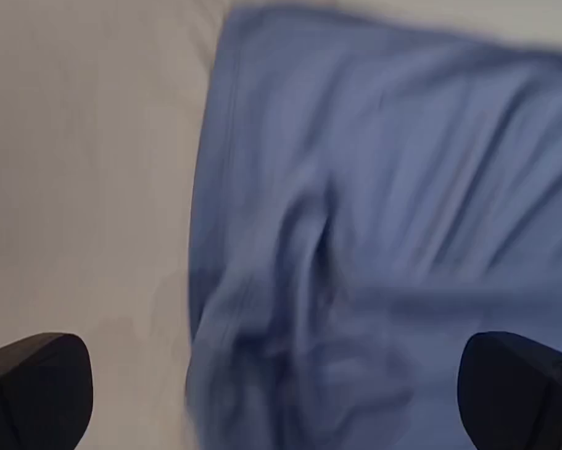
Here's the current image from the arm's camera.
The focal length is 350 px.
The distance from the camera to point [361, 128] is 22 cm.
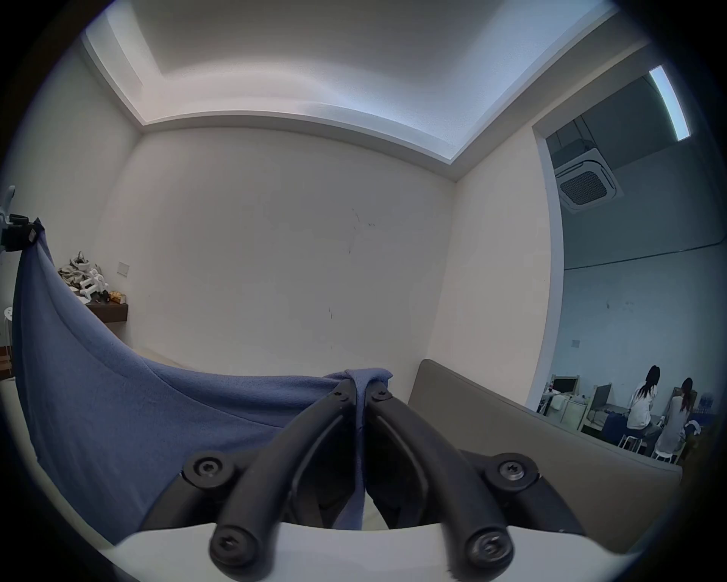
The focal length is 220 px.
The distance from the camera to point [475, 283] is 107 cm.
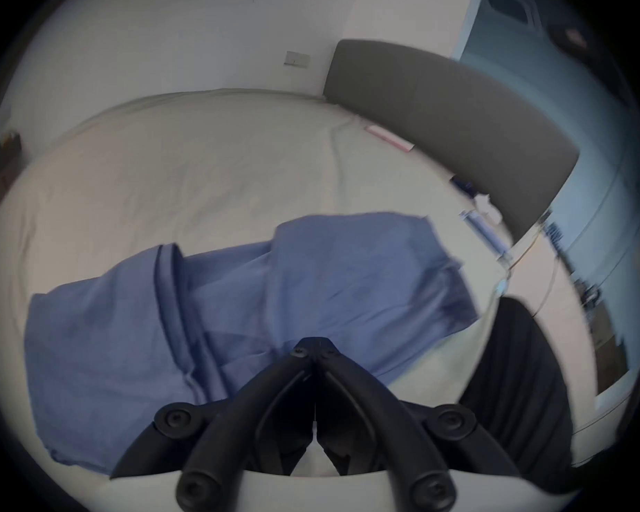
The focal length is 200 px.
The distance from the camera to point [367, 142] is 55 cm.
